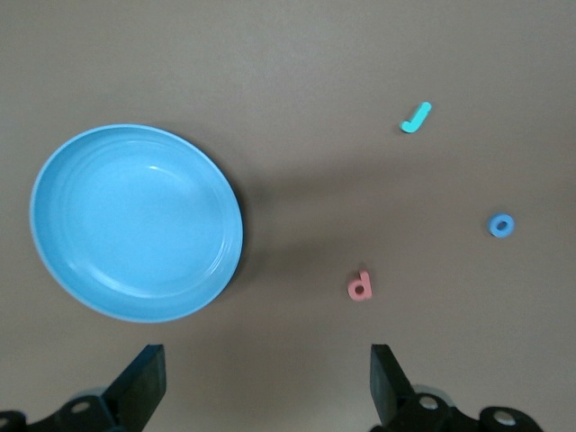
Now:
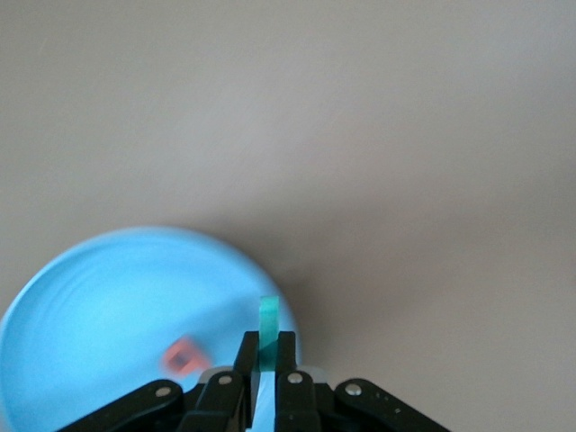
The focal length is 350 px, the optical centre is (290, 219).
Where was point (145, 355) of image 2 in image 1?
[136, 220]
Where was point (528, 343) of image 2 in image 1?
[430, 267]
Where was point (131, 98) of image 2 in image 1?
[143, 19]
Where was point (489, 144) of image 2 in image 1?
[427, 101]
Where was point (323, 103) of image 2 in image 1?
[294, 45]
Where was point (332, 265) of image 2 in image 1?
[283, 177]
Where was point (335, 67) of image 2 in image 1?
[308, 15]
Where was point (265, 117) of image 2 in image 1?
[245, 50]
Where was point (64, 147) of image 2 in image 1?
[88, 51]
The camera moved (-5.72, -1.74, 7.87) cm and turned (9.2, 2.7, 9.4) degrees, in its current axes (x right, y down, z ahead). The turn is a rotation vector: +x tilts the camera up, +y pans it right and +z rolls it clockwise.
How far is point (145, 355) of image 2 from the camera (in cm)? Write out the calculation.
Match in image 1: (136, 220)
Lens distortion: small
Corrected for the turn = (136, 220) rotated by (-9.2, -2.7, -9.4) degrees = (120, 305)
Shift in y = 305 - 355 = -50 px
Pixels from centre = 305 - 219 = 86 px
Depth = (focal length * move down - pixels from centre * move ahead) / shift = (350 * (-1.74) - 86 * 7.87) / (-50) = (-609 - 676.82) / (-50) = -1285.82 / (-50) = 25.7 cm
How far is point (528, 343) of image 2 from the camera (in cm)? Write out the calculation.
Match in image 1: (430, 267)
Lens distortion: small
Corrected for the turn = (430, 267) rotated by (-9.2, -2.7, -9.4) degrees = (426, 301)
Shift in x = 426 - 528 = -102 px
Pixels from centre = 426 - 290 = 136 px
Depth = (focal length * move right - pixels from centre * move ahead) / shift = (350 * (-5.72) - 136 * 7.87) / (-102) = (-2002 - 1070.32) / (-102) = -3072.32 / (-102) = 30.1 cm
